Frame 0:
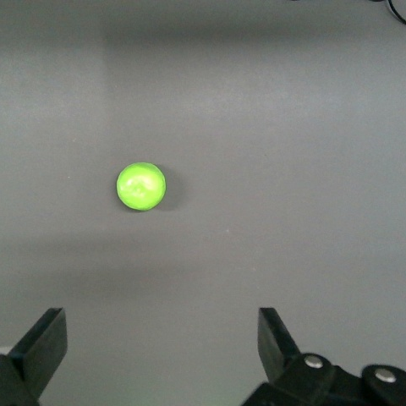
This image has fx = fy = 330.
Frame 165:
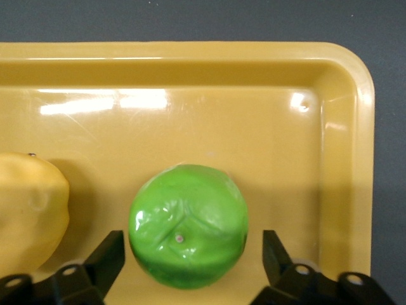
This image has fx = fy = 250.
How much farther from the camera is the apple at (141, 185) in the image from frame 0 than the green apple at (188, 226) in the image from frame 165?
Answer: 0.374 meters.
